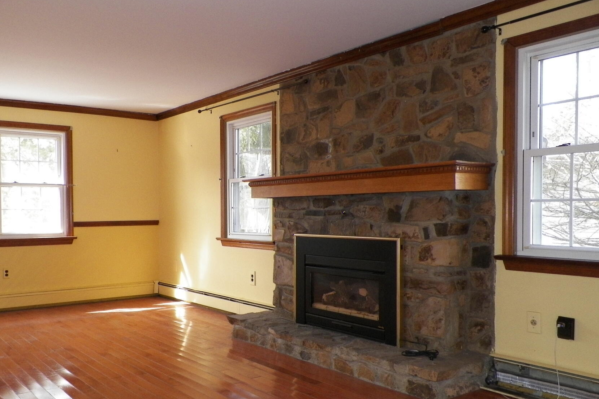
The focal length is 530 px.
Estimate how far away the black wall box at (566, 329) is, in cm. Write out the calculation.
Edges: (565, 316), (565, 339)
Real size ≈ 12.8 cm
Apparent size = 339 - 316 = 23 px
Depth = focal length · real size / apparent size = 530 · 12.8 / 23 = 295.0 cm
